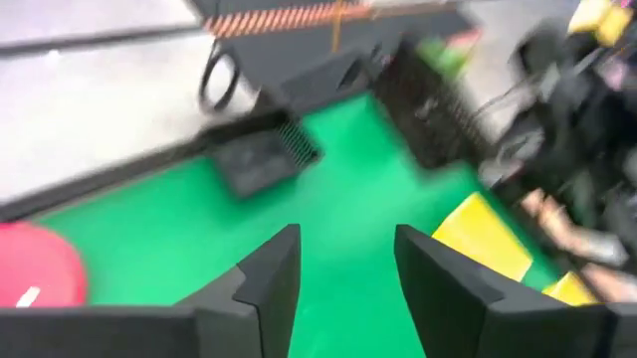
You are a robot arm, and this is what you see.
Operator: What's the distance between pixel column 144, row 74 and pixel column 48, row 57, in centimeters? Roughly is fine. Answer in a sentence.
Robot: Measured point to point, pixel column 144, row 74 and pixel column 48, row 57 are 35 cm apart.
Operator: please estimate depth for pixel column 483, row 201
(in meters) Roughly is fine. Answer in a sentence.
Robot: The z-distance from the camera to pixel column 483, row 201 is 0.70 m.
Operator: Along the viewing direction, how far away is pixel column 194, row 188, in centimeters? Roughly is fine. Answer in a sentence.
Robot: The distance from the camera to pixel column 194, row 188 is 46 cm.
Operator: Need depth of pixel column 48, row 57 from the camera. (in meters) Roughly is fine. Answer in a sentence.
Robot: Along the camera's viewing axis, pixel column 48, row 57 is 1.30 m out.
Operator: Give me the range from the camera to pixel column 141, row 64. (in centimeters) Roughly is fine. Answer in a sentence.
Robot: Seen from the camera, pixel column 141, row 64 lies at a depth of 146 cm.
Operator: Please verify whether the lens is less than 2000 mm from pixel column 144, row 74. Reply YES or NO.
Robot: YES
